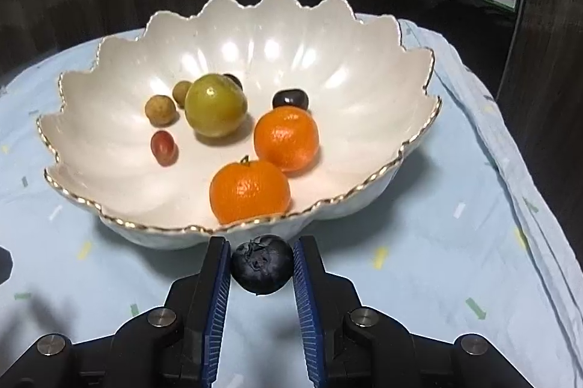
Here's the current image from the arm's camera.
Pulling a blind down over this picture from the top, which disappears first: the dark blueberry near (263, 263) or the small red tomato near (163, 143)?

the small red tomato

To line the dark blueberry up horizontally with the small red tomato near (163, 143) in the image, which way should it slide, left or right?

left

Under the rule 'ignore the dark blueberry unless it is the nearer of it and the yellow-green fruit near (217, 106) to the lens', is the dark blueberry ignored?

no

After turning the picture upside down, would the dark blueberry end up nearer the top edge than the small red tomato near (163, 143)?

yes

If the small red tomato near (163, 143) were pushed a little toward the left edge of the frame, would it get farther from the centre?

yes

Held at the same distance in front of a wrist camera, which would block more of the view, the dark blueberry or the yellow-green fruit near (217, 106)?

the yellow-green fruit

